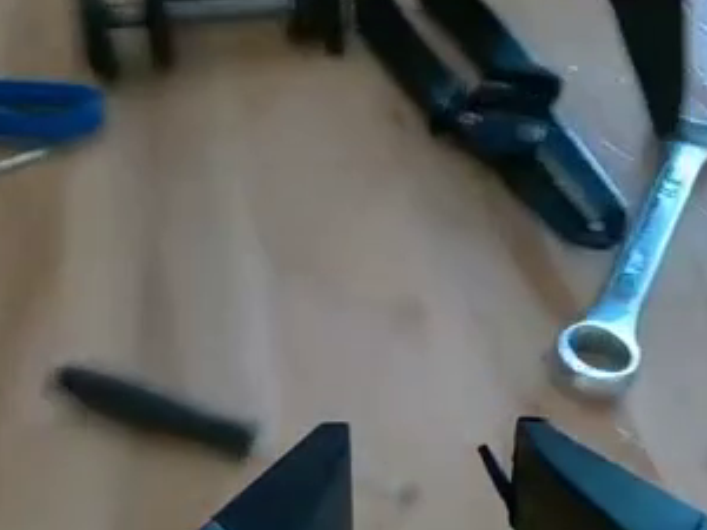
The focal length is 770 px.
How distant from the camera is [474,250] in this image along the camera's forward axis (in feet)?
0.77

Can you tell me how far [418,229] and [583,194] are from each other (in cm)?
5.2

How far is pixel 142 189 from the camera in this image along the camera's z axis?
0.26 metres

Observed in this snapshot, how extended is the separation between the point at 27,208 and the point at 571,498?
22.1cm

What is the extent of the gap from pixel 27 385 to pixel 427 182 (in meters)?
0.14

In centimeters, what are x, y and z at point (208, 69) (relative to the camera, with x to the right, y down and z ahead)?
(-5.7, -7.6, 30.6)

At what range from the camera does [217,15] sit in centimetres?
30.3

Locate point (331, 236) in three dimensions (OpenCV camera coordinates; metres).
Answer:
(-0.007, -0.008, 0.239)

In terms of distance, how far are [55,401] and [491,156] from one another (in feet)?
0.51

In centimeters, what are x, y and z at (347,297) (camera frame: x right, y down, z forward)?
(-0.2, 1.0, 22.1)

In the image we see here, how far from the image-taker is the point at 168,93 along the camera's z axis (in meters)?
0.29

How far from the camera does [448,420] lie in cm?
19.2

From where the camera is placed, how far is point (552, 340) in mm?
209

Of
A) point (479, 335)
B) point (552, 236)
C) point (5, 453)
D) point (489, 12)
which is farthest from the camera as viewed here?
point (489, 12)

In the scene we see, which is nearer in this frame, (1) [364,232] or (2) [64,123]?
(1) [364,232]

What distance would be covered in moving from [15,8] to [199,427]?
0.25 m

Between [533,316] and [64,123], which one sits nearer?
[533,316]

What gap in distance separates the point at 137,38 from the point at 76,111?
6.4 cm

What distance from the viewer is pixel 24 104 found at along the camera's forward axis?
28.1cm

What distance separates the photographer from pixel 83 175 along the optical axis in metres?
0.26

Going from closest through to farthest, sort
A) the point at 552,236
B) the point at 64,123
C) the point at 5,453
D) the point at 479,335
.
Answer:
the point at 5,453 < the point at 479,335 < the point at 552,236 < the point at 64,123

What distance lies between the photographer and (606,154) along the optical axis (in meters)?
0.26

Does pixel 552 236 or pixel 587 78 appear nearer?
pixel 552 236
